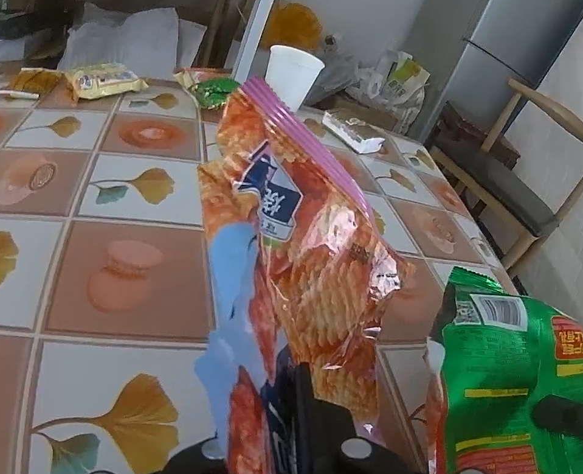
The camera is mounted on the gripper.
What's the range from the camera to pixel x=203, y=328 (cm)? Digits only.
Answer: 19
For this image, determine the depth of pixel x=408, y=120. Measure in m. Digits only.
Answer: 1.70
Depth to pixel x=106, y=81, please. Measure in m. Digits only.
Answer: 0.37
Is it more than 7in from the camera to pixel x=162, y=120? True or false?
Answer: true
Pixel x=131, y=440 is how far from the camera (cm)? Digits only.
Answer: 13
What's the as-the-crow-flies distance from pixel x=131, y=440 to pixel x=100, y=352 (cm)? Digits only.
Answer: 5
